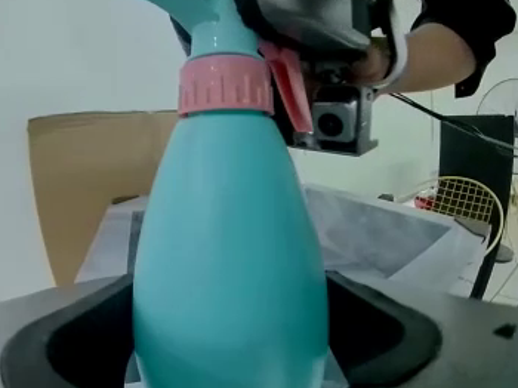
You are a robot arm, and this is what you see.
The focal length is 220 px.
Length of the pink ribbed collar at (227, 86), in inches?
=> 1.4
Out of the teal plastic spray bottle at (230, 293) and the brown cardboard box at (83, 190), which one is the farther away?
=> brown cardboard box
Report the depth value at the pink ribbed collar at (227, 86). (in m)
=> 0.081
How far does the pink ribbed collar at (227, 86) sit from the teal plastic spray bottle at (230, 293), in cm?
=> 7.1
